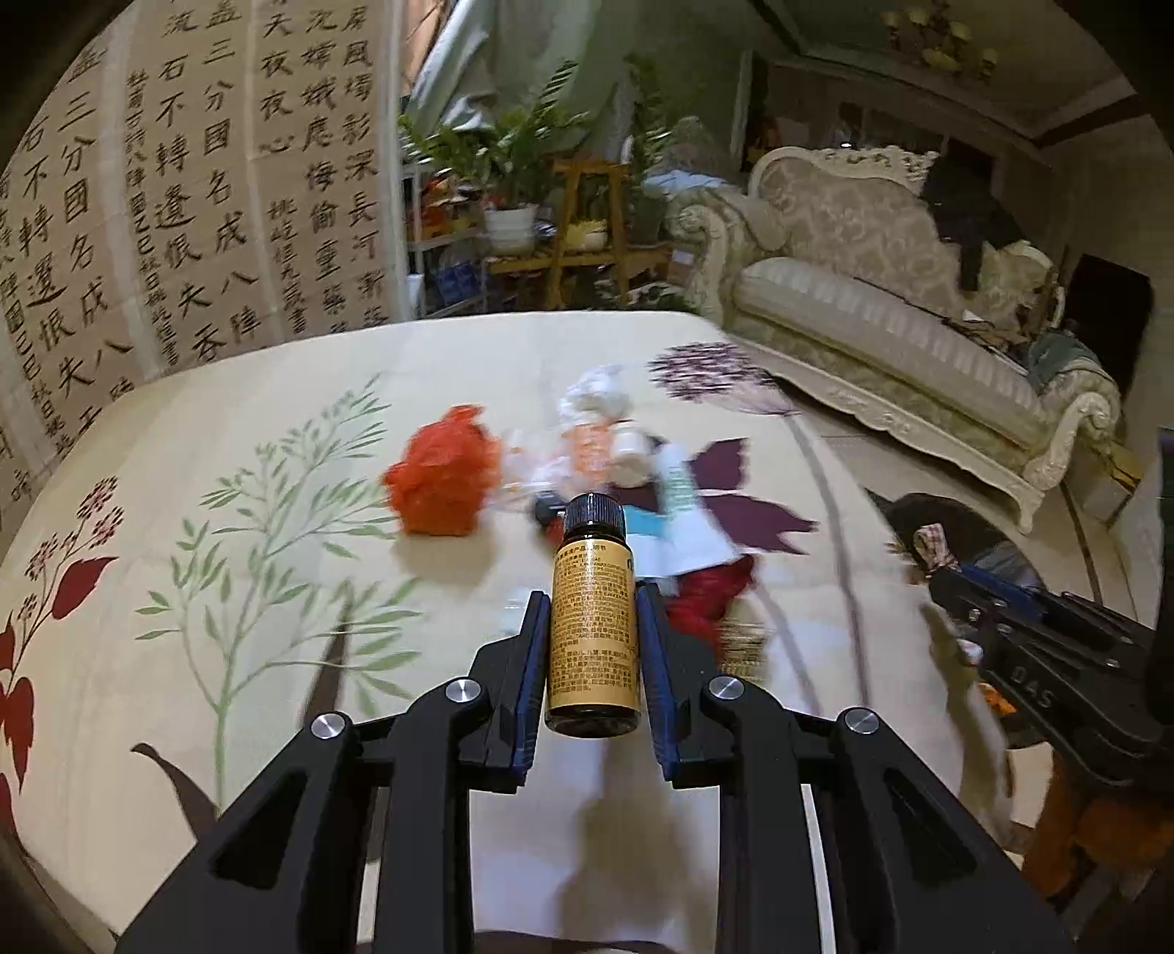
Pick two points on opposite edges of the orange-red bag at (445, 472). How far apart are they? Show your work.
True size ≈ 5.1 cm
Edges: (418, 430), (476, 519)
Size in pixels = √((476 - 418)² + (519 - 430)²) = 106 px
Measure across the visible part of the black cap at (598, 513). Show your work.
True size ≈ 1.8 cm
Edges: (564, 512), (623, 515)
Size in pixels = √((623 - 564)² + (515 - 512)²) = 59 px
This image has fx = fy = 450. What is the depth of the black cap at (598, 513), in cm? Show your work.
Distance = focal length × true size / size in pixels = 450 × 1.8 / 59 = 13.7 cm
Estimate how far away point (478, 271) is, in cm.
132.7
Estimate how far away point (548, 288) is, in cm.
115.4
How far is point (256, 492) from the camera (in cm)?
22.4
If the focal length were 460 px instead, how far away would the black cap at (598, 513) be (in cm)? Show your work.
Distance = focal length × true size / size in pixels = 460 × 1.8 / 59 = 14.0 cm
